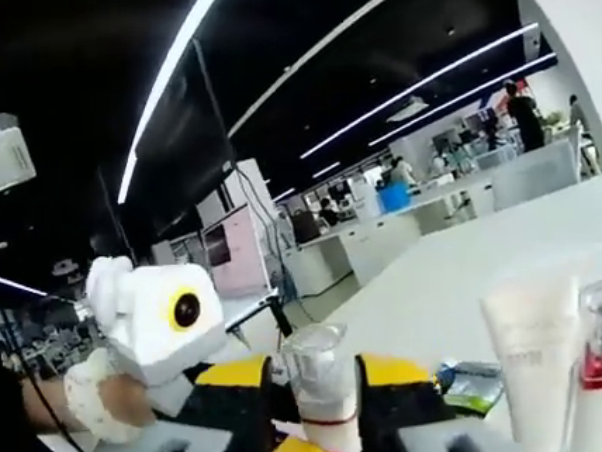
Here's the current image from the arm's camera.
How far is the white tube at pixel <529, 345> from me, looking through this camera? ~11.4cm
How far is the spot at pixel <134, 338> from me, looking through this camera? ~14.0cm
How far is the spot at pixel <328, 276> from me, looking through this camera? ~400.1cm
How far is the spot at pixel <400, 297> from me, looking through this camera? ~68.6cm
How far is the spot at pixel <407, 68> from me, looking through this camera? ~375.0cm
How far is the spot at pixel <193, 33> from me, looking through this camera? ~164.9cm
